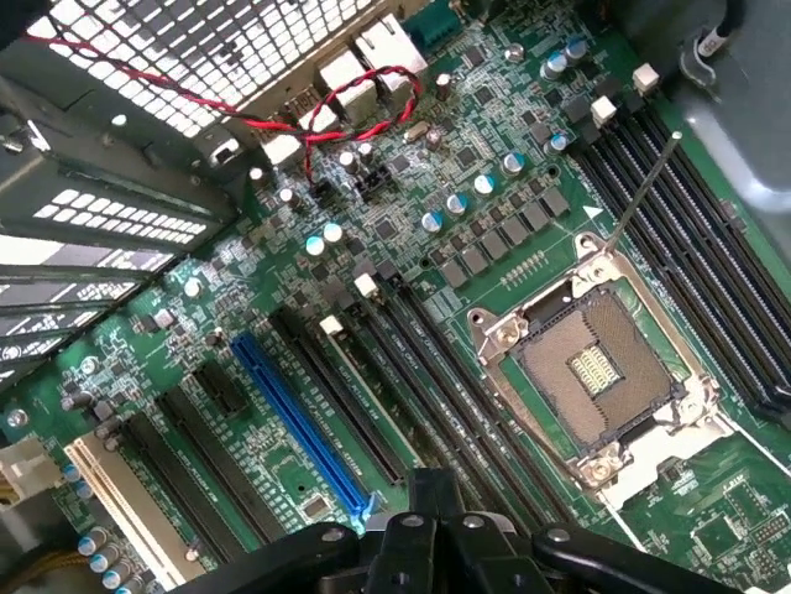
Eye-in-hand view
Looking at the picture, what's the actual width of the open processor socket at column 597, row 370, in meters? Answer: 0.078
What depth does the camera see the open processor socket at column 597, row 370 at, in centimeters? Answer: 20.9
